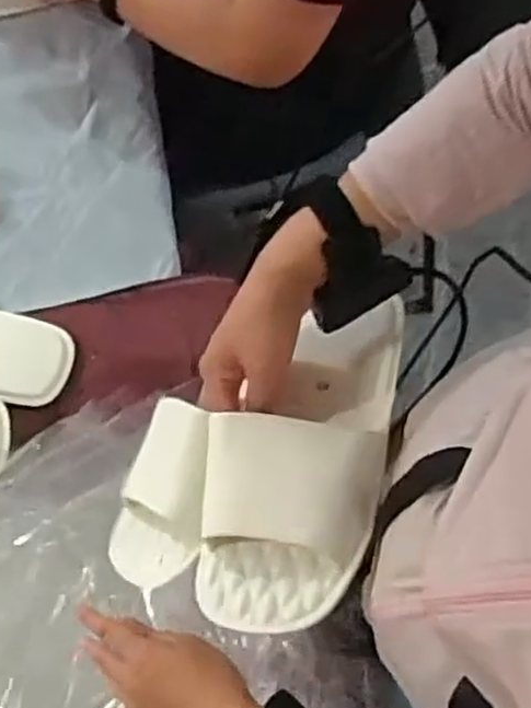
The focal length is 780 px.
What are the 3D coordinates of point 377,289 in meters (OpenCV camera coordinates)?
(0.077, -0.043, 0.559)

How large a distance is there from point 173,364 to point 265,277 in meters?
0.288

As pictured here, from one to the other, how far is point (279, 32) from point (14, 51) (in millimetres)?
315

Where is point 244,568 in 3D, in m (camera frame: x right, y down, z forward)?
(-0.014, 0.145, 0.516)

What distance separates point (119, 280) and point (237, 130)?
285 mm

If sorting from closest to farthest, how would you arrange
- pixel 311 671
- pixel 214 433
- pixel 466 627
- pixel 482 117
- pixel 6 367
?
pixel 466 627 → pixel 482 117 → pixel 214 433 → pixel 311 671 → pixel 6 367

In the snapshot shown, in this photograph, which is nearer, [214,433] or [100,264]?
[214,433]

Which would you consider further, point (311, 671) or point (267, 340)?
point (311, 671)

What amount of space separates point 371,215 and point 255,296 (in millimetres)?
85

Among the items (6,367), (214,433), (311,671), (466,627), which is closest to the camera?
(466,627)

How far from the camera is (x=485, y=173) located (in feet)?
1.575

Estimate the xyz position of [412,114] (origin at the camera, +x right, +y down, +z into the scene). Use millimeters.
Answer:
(85, -138, 488)

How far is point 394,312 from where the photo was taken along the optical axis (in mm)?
574

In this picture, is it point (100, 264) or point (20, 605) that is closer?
point (20, 605)

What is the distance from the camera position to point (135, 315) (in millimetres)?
781

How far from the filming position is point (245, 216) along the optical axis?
3.482 ft

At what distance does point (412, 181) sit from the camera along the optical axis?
1.573 feet

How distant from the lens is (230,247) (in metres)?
1.081

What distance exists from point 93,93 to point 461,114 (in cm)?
51.1

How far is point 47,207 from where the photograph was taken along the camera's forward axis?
0.807 metres

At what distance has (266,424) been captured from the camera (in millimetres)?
522

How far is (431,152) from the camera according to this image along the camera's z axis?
0.473m

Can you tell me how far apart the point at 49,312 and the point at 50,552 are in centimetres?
24.4
